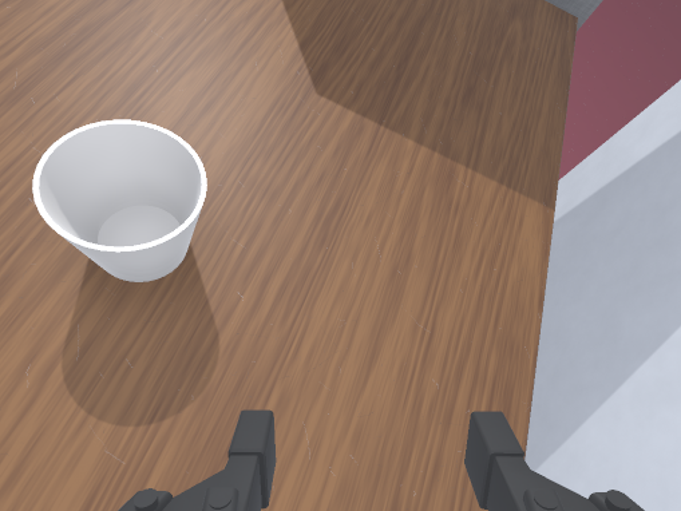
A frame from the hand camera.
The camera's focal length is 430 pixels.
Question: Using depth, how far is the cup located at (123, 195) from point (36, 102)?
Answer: 11.7 cm.

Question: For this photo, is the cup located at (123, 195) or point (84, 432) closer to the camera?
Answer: Point (84, 432).

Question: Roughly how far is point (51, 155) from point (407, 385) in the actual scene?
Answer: 26.9 cm.

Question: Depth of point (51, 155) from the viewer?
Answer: 24.2 cm.

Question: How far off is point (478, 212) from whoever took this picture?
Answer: 40.9 cm.

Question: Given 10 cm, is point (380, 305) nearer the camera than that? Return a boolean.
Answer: False

